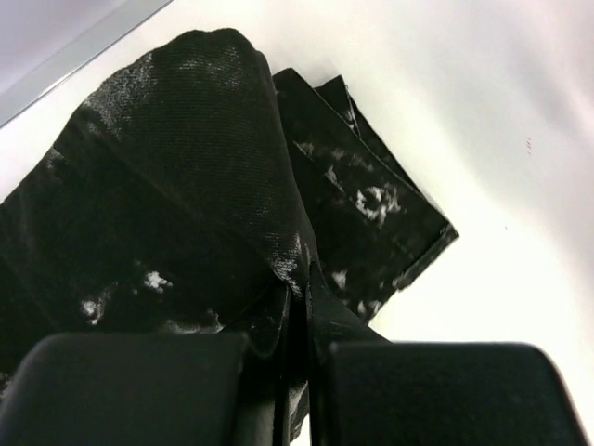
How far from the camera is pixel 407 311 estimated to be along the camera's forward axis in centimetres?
29.6

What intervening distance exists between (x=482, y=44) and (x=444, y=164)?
0.352ft

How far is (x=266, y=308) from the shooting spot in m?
0.10

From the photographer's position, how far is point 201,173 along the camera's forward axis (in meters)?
0.12

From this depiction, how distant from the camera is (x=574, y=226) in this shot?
0.30 meters

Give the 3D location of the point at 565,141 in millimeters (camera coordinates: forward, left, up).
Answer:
(301, -221, 69)

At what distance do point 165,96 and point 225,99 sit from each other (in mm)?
22

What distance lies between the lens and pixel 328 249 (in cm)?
27.3

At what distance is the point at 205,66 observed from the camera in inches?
4.69

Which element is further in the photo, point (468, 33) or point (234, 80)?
point (468, 33)

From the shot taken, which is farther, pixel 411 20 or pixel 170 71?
pixel 411 20

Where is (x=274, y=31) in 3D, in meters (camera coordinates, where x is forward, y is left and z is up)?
(0.300, 0.023, 0.160)

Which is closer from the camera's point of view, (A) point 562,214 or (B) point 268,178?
(B) point 268,178

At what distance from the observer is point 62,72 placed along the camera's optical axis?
0.30 m

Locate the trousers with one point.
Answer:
(186, 186)

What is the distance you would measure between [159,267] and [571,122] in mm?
339

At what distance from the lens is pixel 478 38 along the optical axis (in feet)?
0.99

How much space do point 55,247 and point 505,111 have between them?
331 millimetres
